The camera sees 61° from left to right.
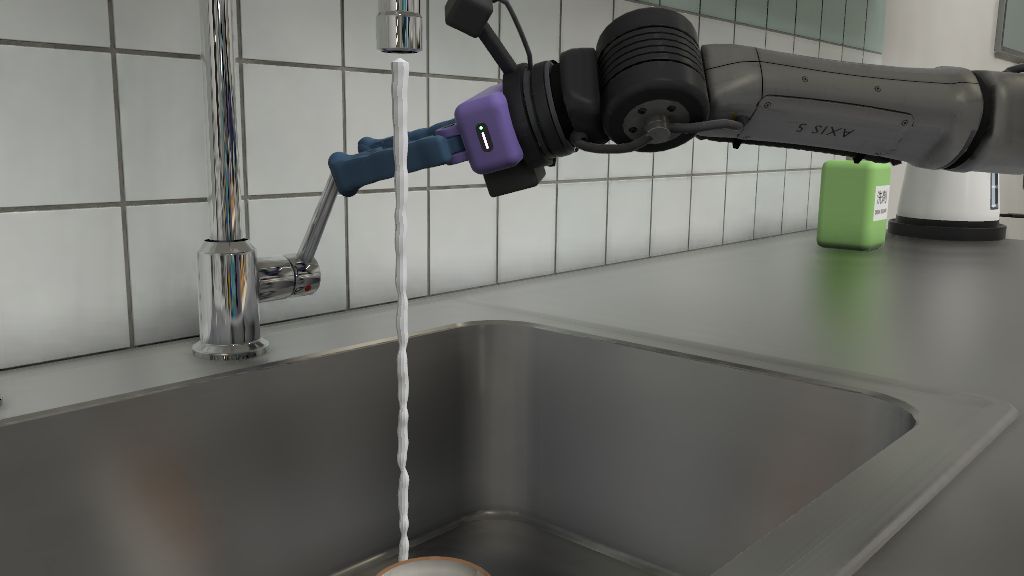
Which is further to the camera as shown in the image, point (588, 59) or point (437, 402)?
point (437, 402)

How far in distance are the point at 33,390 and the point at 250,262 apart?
159 mm

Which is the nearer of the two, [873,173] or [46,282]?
[46,282]

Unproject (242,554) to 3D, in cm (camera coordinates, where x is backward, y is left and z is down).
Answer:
(-59.9, 18.5, 18.3)

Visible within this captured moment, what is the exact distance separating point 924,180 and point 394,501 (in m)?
1.119

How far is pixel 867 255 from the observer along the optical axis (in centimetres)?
122.4

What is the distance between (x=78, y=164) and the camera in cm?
60.5

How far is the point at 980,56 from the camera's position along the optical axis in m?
2.203

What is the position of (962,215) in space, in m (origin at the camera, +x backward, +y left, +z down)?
(-1.403, -0.726, -0.117)

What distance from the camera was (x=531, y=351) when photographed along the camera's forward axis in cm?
74.8

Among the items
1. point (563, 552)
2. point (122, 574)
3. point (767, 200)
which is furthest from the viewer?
point (767, 200)

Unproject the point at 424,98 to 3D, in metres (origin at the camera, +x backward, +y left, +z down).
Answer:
(-0.834, 0.084, -0.181)

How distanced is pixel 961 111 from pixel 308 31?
0.500 metres

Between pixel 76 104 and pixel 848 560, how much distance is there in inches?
21.84

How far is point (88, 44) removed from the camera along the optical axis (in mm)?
600

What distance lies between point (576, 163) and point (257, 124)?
1.392 ft

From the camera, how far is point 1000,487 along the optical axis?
0.413m

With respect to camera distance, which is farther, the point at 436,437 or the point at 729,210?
the point at 729,210

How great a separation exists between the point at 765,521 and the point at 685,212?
0.668m

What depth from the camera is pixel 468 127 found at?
0.555m

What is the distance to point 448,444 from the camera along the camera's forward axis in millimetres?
741

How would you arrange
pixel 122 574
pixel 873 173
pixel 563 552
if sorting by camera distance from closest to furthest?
1. pixel 122 574
2. pixel 563 552
3. pixel 873 173

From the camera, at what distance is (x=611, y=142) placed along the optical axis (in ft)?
3.504
